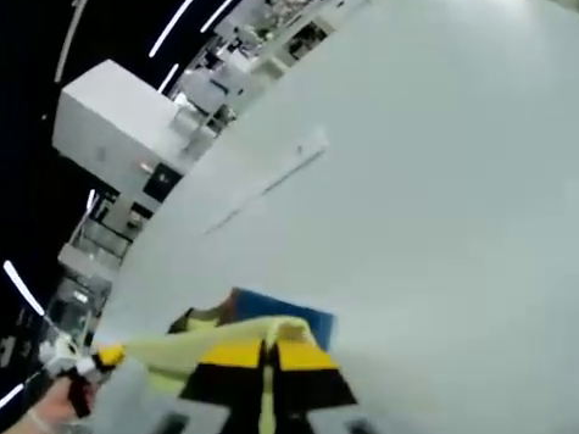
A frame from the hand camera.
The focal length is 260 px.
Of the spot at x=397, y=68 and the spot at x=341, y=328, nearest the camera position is the spot at x=341, y=328.
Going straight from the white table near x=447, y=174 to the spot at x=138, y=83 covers 371.1cm.
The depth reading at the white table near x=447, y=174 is 16.8cm.
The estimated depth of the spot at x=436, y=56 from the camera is 24.0cm.
